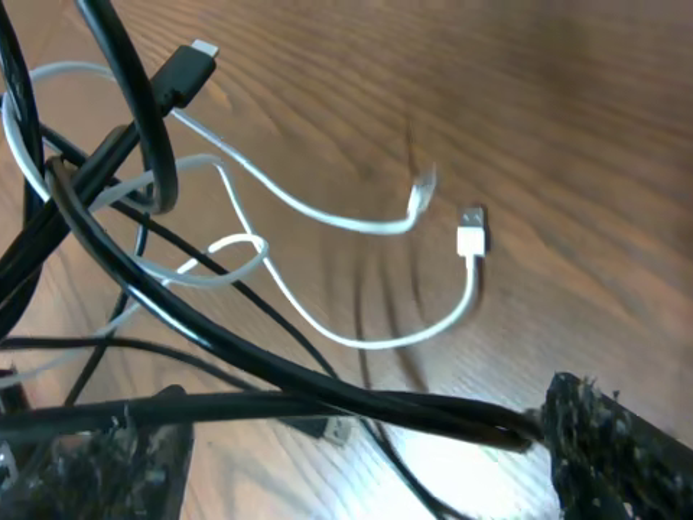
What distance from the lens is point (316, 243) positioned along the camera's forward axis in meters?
0.32

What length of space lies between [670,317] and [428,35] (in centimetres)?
21.7

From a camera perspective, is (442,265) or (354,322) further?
(354,322)

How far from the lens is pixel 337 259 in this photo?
1.001ft

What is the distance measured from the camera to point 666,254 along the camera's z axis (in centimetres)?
20.0

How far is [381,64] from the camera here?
1.039ft

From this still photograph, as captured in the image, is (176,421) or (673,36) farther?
(673,36)

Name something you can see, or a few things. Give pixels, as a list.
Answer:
- white cable [329, 217]
- black cable [329, 390]

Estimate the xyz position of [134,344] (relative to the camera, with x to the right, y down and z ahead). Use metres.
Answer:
(-0.187, 0.075, 0.417)

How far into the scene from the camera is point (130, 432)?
0.243ft

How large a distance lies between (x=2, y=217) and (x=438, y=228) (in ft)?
2.22

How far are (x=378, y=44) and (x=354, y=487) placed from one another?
0.28 metres

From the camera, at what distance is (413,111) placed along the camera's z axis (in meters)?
0.29

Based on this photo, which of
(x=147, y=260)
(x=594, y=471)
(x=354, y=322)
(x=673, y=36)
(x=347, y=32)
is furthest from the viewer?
(x=147, y=260)

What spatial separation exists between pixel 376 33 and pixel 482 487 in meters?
0.29

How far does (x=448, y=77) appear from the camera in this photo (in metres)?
0.28

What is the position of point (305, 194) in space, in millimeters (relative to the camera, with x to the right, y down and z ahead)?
(-29, -47, 333)

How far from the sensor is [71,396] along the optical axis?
462 millimetres
